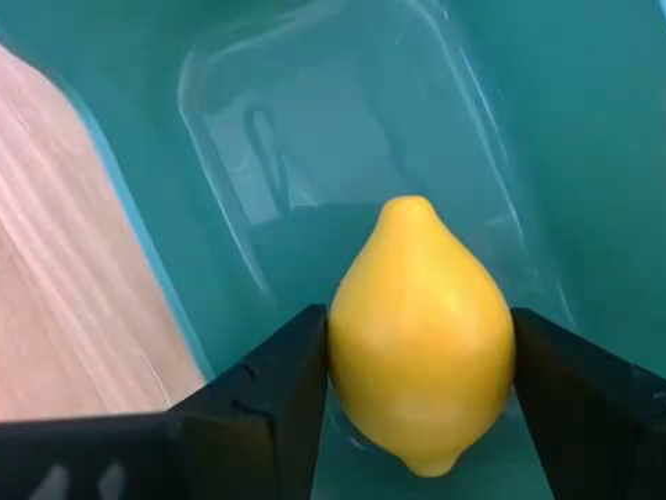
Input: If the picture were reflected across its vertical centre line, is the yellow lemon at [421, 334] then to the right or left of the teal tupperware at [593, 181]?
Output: right
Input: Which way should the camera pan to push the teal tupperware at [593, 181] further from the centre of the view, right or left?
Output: left
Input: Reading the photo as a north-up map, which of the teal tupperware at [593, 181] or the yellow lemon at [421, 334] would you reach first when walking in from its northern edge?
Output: the teal tupperware
